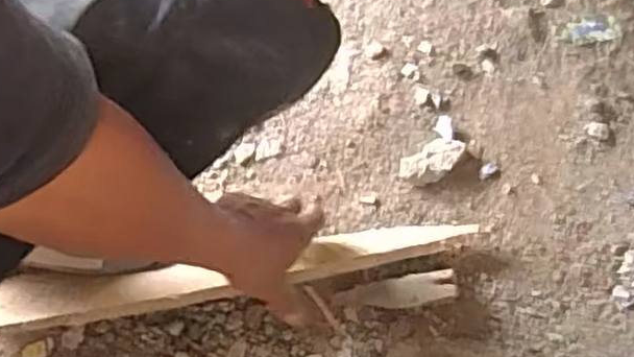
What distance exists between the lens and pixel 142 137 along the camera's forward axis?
1.211 ft

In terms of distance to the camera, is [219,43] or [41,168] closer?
[41,168]

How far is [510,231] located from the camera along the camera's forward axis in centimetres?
63.5

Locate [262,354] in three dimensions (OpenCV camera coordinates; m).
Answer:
(-0.048, 0.156, 0.639)

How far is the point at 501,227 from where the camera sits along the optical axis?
25.08 inches

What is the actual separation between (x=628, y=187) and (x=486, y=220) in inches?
5.11

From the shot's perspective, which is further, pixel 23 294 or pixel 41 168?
pixel 23 294

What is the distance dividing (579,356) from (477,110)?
240 millimetres

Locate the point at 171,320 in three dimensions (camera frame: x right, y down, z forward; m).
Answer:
(-0.132, 0.130, 0.661)

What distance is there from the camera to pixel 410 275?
0.622 meters

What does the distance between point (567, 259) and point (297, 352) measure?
25.3 cm

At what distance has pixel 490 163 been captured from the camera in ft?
2.149

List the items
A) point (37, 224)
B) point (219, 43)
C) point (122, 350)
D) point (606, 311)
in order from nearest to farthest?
point (37, 224), point (219, 43), point (606, 311), point (122, 350)

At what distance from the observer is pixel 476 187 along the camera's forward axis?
0.651m

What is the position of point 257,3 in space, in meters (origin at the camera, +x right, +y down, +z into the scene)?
(-0.033, -0.098, 0.401)

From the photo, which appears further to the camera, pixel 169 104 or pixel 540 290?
pixel 540 290

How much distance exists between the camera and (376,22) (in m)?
0.719

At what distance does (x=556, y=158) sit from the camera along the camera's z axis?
643 mm

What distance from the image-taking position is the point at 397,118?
68.6 centimetres

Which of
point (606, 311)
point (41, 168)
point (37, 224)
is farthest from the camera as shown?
point (606, 311)

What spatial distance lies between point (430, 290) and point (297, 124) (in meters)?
0.213

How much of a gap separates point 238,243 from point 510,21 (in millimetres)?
373

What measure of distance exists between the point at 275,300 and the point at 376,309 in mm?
130
